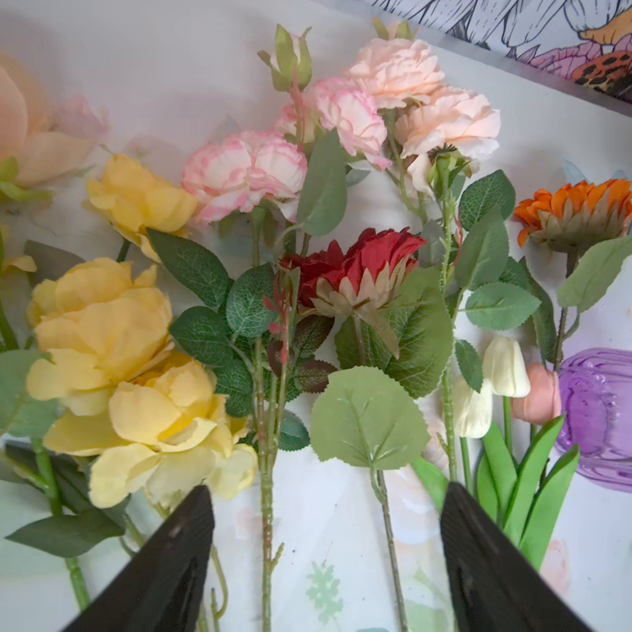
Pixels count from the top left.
With image rows numbered from the top starting at zero, is the row number of the orange flower located at x=574, y=214 larger than that of the pink tulip bud located at x=539, y=394?
[a] yes [b] no
[b]
Which should a helper touch first if told to work through the objects from left to right in this photo, the orange flower located at x=574, y=214 or the red flower located at x=351, y=274?
[a] the red flower [b] the orange flower
[a]
Does moving the red flower located at x=351, y=274 leftward, as the camera sees it, eat into the gap between it and the pink tulip bud located at x=539, y=394?
[a] no [b] yes
[a]
Were the photo reflected across its horizontal midline, where would the orange flower located at x=574, y=214 end up, left or right?
[a] right [b] left
[a]
Printing this photo line by line beginning at the top, would the pink tulip bud located at x=539, y=394 start printing earlier than the red flower located at x=351, y=274?
[a] yes [b] no
[b]
